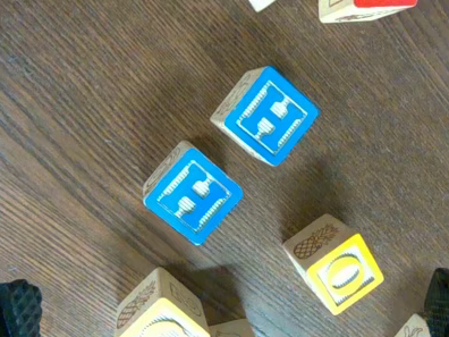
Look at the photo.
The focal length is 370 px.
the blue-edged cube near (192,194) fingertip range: 5.8 cm
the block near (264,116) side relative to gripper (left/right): Right
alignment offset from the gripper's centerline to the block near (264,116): Right: 1.8 cm and up: 2.6 cm
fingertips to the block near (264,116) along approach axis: 7.2 cm
